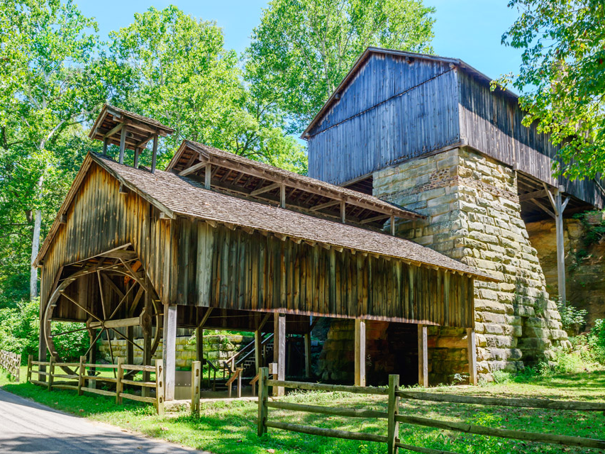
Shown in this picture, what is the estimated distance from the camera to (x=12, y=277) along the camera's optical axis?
33945 mm

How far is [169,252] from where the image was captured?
11.4m

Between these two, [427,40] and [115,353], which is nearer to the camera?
[115,353]

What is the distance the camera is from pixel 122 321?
15.4m

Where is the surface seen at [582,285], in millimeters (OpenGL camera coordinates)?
(13000, -2714, -25146)

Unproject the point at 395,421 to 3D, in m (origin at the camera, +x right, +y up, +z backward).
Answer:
(1.18, -2.46, -6.86)

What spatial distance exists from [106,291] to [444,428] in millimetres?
14453

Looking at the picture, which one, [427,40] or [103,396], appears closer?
[103,396]

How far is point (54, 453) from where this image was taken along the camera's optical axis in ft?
22.2

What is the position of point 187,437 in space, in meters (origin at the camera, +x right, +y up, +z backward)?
(-1.75, -3.19, -8.17)

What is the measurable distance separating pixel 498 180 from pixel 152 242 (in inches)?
554

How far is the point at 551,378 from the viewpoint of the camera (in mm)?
17754

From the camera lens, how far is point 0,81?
21801mm

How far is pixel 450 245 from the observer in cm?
1866

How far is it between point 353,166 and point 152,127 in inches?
423

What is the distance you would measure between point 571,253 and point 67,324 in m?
24.1

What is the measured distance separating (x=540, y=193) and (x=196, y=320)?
15954mm

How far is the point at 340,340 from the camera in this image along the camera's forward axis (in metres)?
19.6

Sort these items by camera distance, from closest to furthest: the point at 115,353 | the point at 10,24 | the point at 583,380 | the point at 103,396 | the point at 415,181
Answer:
the point at 103,396
the point at 583,380
the point at 415,181
the point at 115,353
the point at 10,24

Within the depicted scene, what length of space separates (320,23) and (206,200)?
27279 millimetres

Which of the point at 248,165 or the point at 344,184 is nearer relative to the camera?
the point at 248,165

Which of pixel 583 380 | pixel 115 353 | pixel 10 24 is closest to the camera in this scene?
pixel 583 380

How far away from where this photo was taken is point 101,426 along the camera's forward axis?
30.7 feet
